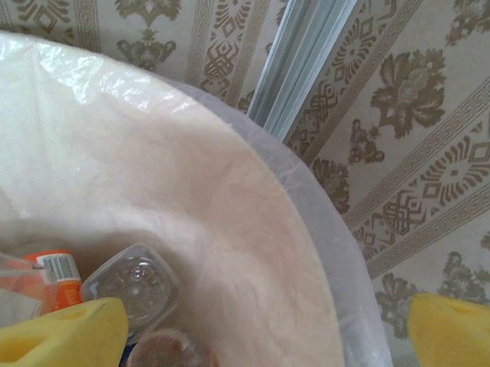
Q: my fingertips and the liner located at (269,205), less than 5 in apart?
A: yes
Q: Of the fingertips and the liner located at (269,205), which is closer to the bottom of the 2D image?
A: the fingertips
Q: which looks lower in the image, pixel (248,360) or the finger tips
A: pixel (248,360)
